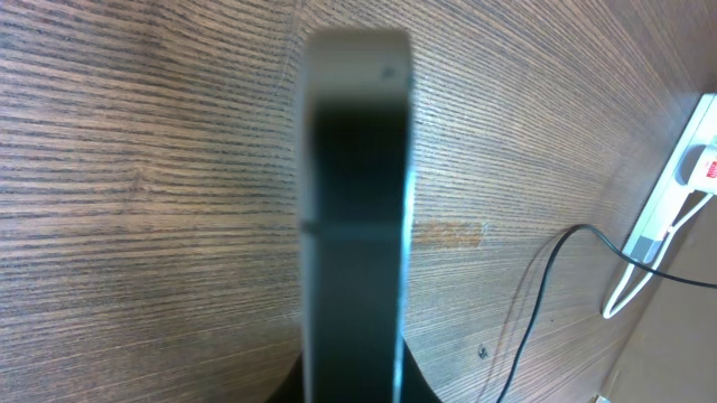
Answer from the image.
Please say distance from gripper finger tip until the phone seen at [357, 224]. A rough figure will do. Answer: 2 in
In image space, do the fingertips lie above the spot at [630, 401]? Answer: yes
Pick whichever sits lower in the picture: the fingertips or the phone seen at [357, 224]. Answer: the fingertips
